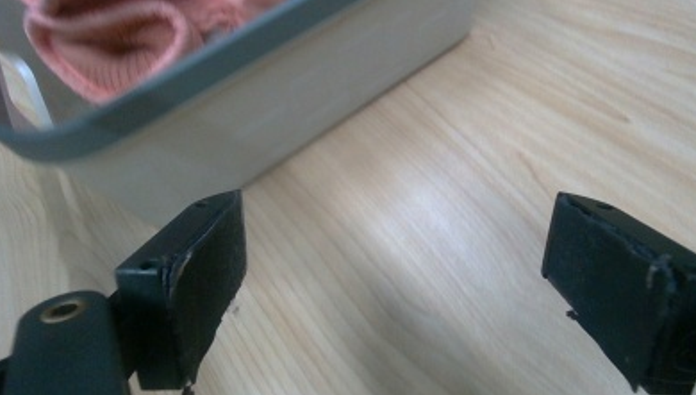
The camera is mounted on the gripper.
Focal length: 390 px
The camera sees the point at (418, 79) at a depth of 0.25 m.
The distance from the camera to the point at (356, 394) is 0.16 m.
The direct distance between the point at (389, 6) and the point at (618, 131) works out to 0.14 m.
